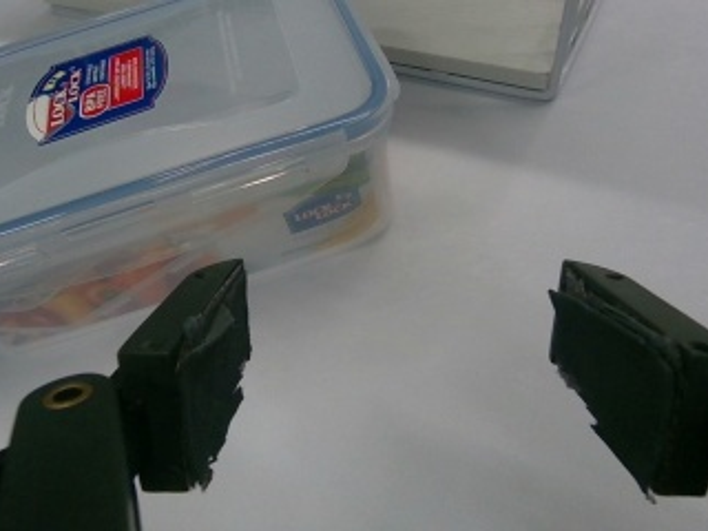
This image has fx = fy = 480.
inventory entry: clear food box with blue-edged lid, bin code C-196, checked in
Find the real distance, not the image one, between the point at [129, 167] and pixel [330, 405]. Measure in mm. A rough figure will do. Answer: Approximately 103 mm.
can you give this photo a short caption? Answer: gripper jaws open near a lidded tub
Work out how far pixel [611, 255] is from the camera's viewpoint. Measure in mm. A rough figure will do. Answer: Approximately 182 mm.
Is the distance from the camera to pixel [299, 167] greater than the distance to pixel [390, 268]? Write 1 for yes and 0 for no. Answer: 0
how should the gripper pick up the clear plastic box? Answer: gently, keeping it level with the lid shut
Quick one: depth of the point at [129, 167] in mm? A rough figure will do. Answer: Approximately 150 mm.
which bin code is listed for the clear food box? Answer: the bin code listed is C-196.
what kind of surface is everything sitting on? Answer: it's all on a plain, smooth white surface.
